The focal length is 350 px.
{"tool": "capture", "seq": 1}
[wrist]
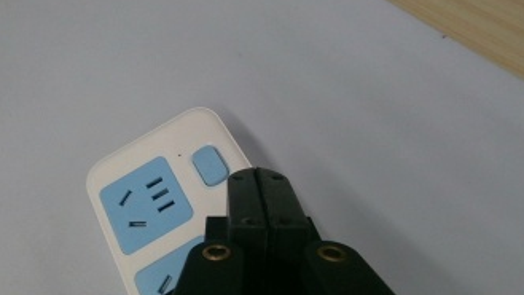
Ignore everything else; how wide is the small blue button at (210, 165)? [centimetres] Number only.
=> 1.2
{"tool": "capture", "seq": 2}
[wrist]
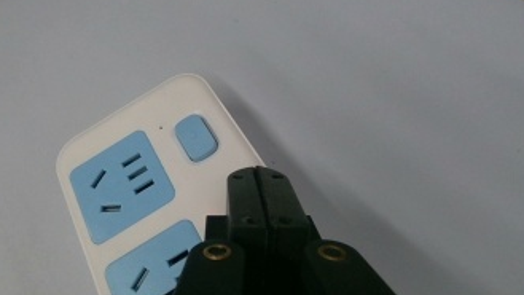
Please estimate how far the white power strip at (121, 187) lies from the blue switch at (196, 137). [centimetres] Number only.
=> 3.3
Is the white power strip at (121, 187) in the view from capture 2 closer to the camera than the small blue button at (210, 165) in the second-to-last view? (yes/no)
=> yes
